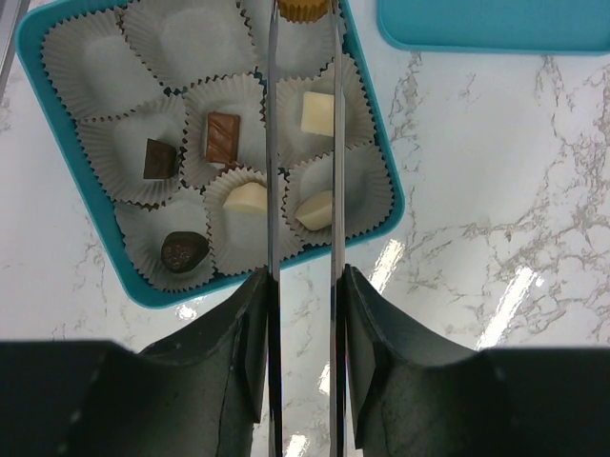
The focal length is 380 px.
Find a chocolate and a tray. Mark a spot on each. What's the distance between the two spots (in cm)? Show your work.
Chocolate: pixel (185, 249), depth ≈ 26.8 cm
Tray: pixel (43, 18), depth ≈ 21.3 cm
Difference across the image ≈ 15.1 cm
Depth difference = 26.8 - 21.3 = 5.5 cm
Distance = √(difference across the image² + depth difference²) = √(15.1² + 5.5²) = 16.1 cm
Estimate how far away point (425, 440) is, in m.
0.052
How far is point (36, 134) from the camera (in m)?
0.266
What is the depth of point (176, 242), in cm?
26.9
